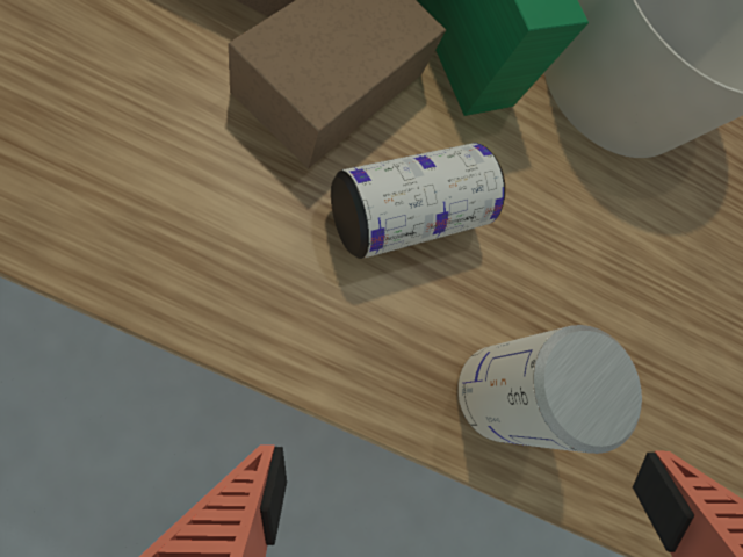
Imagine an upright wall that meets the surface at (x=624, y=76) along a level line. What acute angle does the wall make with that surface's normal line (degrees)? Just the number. 85
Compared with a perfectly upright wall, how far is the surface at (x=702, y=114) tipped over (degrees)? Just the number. 4
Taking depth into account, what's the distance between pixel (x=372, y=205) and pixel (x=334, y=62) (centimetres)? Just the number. 12.0
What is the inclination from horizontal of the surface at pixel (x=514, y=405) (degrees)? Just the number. 90
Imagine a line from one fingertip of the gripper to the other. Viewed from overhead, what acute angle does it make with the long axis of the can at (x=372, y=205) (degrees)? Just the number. 21
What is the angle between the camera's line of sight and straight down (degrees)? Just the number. 21
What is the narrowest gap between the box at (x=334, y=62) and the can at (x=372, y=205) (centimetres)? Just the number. 2.6
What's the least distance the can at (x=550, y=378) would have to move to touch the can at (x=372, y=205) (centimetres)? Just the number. 9.2
